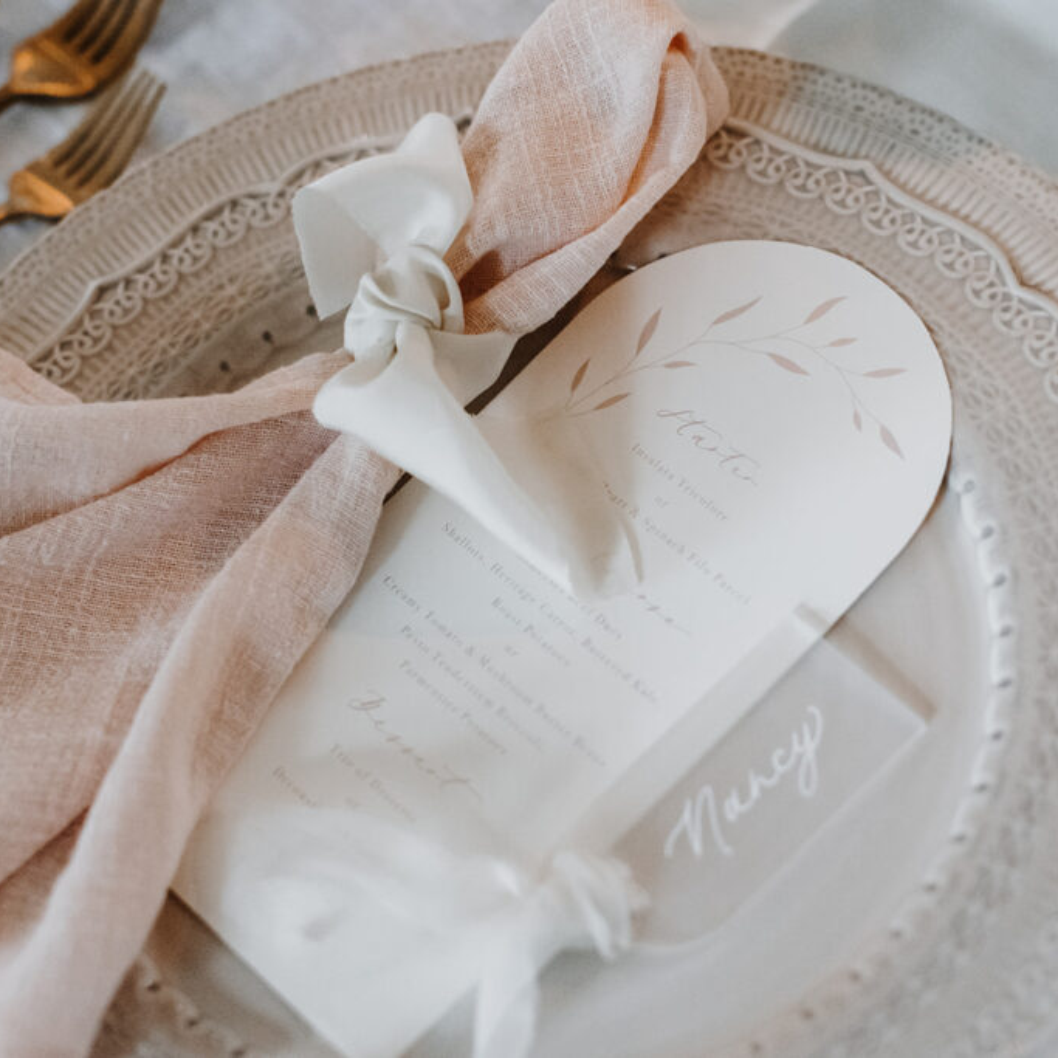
The knotted silk ribbon at (x=442, y=361) is approximately 1.8 in in width.
